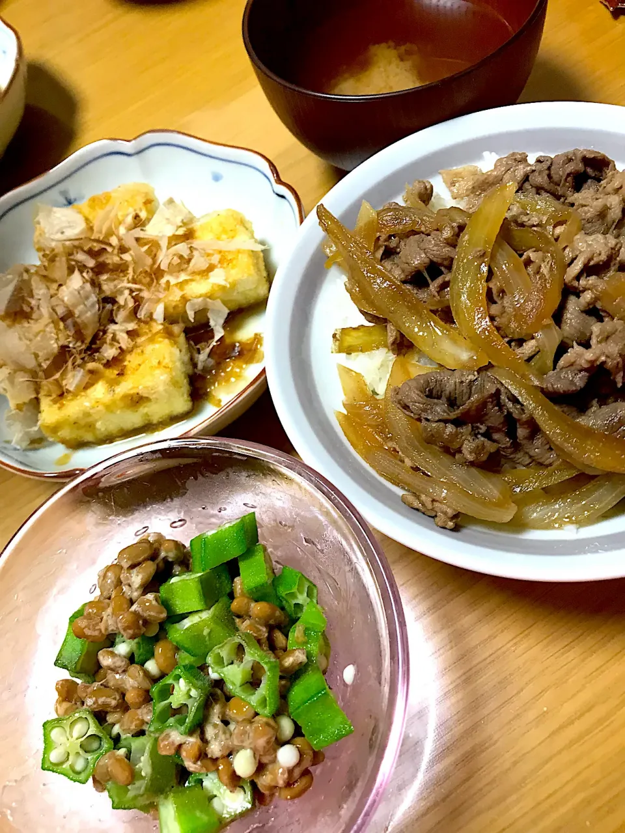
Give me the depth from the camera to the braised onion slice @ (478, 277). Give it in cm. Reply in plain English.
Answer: The estimated depth of the braised onion slice @ (478, 277) from the camera is 34.9 centimeters.
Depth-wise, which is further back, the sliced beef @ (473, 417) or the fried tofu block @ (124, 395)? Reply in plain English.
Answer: Of the sliced beef @ (473, 417) and the fried tofu block @ (124, 395), the more remote from the camera is the fried tofu block.
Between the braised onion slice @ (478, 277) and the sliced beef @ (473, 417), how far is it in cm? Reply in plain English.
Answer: Between the sliced beef @ (473, 417) and the braised onion slice @ (478, 277), the distance is 5.3 centimeters.
